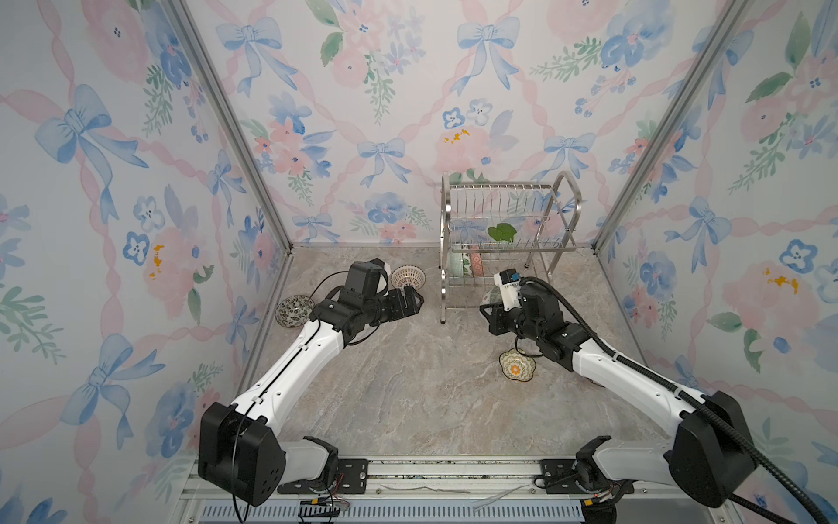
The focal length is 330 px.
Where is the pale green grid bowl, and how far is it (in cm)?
(455, 258), 101.8 cm
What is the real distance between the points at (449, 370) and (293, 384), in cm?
54.1
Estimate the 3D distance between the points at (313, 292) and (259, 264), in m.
0.544
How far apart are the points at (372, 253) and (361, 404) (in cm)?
54.9
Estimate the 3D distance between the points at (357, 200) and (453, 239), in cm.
38.3
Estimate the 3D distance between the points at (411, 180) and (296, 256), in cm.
51.9
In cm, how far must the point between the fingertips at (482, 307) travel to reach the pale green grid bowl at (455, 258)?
23.2
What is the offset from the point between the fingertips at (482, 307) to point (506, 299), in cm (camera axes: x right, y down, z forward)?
3.8, -2.7, -9.6
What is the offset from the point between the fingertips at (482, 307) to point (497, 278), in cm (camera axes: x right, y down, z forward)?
2.2, -7.5, -8.2
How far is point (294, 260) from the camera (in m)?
1.209
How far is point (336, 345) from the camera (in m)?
0.543
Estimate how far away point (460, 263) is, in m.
1.011
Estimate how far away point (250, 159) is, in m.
0.971
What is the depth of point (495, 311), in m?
0.728
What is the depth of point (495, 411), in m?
0.851
